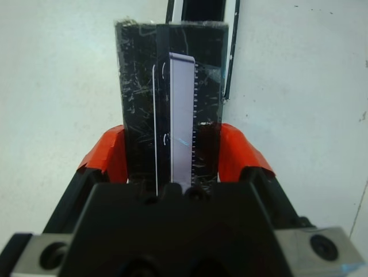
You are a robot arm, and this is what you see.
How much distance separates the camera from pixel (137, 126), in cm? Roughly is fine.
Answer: About 10 centimetres.
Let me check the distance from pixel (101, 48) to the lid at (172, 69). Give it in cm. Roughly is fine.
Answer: About 9 centimetres.
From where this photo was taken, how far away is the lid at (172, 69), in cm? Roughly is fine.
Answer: About 9 centimetres.
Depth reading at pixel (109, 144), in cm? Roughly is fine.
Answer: About 9 centimetres.
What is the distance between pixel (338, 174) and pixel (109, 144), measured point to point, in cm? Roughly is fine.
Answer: About 20 centimetres.
